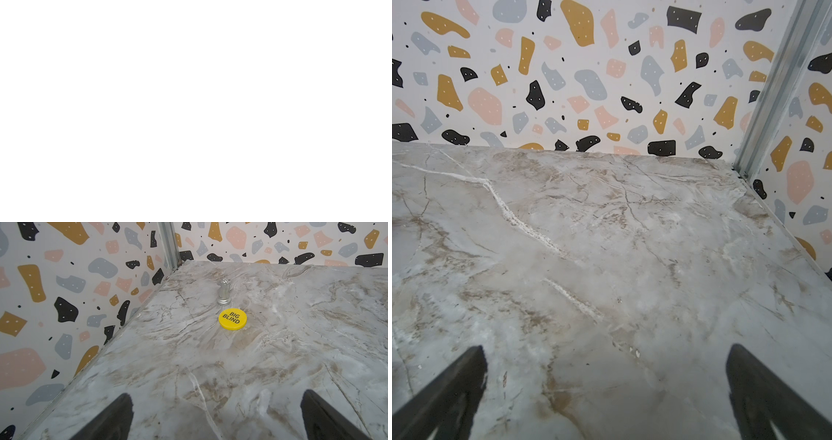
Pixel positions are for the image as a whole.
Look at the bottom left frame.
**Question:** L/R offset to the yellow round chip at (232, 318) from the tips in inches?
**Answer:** Right 1.3 in

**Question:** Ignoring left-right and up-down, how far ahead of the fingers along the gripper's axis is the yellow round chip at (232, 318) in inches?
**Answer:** 7.9 in

